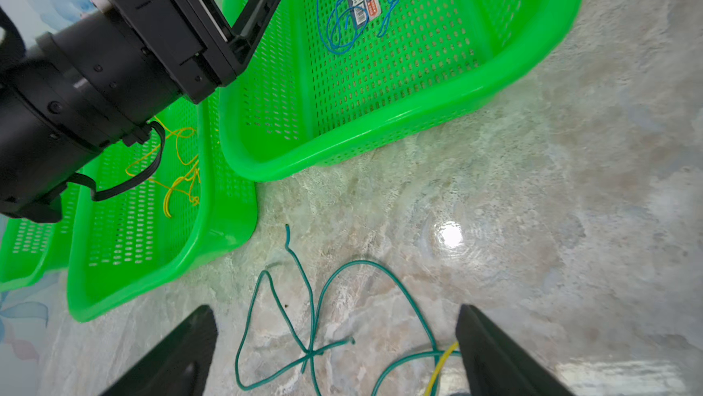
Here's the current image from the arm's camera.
Gripper needs to face the small printed label. What's the shift across and up/down? Answer in a sentence.
Answer: The offset is 1.0 inches to the right and 4.1 inches up.
Along the approach direction, how far is the small printed label past the fingertips? Tell me briefly.
Answer: About 12.4 inches.
